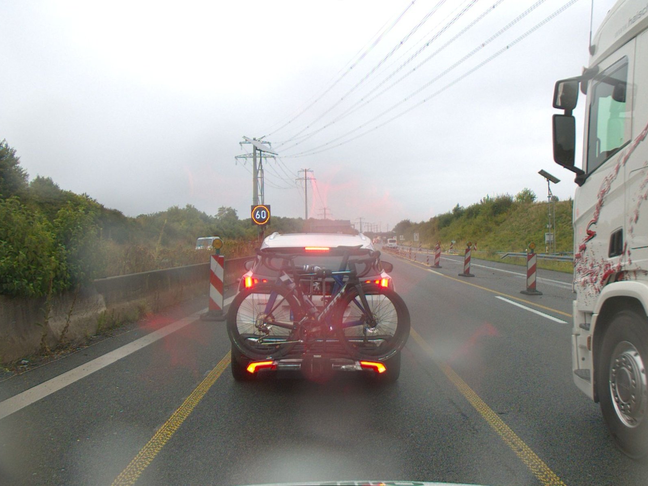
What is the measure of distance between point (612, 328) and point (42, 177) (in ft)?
271

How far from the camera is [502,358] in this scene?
8645mm

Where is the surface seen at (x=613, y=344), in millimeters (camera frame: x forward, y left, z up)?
(5148, -2297, -767)

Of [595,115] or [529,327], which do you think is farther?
[529,327]

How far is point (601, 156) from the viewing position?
197 inches

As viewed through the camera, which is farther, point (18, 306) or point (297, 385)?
point (18, 306)

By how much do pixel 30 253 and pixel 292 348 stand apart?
4.25m

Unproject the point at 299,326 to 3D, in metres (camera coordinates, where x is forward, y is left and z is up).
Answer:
(6.29, 0.23, -0.76)

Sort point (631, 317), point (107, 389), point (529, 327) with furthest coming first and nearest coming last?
point (529, 327), point (107, 389), point (631, 317)

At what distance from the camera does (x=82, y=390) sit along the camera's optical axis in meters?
6.68

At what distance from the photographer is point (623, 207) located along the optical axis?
4916mm

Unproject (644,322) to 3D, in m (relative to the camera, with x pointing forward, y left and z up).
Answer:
(4.53, -2.24, -0.53)

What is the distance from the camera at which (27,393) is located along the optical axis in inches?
255

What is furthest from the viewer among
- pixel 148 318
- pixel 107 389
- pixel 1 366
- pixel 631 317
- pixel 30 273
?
pixel 148 318

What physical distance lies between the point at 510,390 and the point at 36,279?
5.87m

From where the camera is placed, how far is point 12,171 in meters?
66.2

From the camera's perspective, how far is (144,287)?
43.2ft

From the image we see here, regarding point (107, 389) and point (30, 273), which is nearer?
point (107, 389)

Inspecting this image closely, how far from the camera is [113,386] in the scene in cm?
680

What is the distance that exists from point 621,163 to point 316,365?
294 cm

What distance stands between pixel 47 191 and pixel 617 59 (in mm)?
79264

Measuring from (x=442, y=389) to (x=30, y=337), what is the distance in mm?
5242

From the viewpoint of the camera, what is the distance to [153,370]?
771 centimetres
